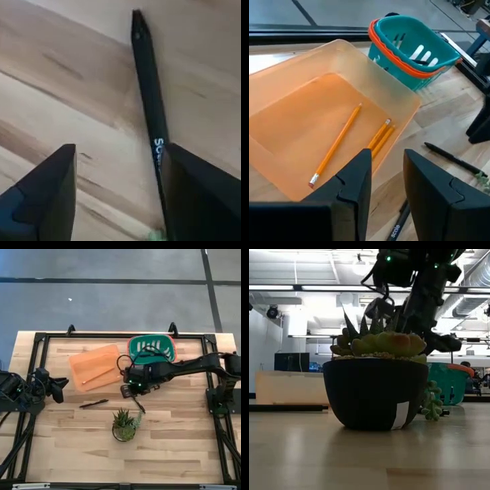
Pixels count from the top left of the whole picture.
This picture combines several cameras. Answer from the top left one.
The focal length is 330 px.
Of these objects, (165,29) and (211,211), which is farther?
(165,29)

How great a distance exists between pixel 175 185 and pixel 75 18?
0.347 feet

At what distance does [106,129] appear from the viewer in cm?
17.8

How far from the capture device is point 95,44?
165 mm

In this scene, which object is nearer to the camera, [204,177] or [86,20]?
[204,177]

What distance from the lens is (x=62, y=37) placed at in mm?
168

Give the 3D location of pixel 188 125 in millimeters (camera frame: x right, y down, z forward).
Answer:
(34, 2, 168)

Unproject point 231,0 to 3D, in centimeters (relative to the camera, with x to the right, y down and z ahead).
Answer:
(4.9, -5.4, 14.7)

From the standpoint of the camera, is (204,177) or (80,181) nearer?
(204,177)

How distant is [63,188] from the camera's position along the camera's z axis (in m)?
0.076

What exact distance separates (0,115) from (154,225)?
0.358 ft

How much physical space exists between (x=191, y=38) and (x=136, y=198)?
9.1 centimetres

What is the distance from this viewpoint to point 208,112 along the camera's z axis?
6.47 inches

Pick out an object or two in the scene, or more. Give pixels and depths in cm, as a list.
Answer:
- black pen (151,120): 16.4 cm

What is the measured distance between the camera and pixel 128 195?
188 mm

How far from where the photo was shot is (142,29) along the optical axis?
154 millimetres

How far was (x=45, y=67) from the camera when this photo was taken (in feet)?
0.574

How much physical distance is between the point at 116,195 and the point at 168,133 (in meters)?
0.048
